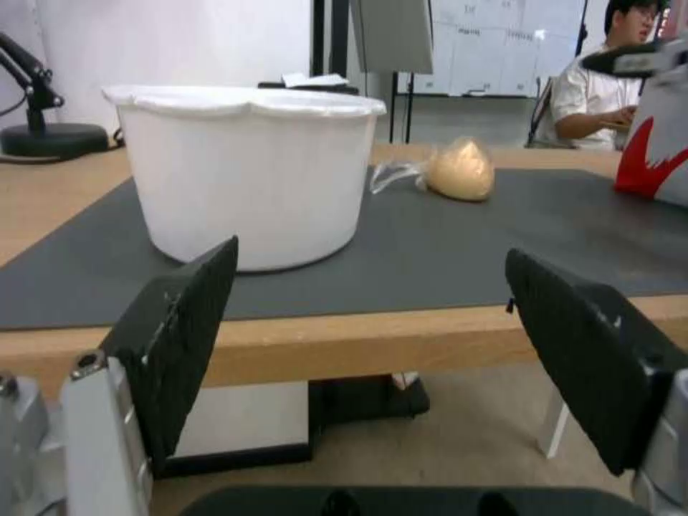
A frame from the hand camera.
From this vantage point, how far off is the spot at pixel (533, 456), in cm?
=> 116.7
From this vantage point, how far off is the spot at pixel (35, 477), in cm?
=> 6.8
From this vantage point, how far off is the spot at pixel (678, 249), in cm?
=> 35.8
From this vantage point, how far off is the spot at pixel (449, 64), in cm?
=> 278.8
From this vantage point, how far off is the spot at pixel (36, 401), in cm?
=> 7.0
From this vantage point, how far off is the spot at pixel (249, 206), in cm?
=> 23.9
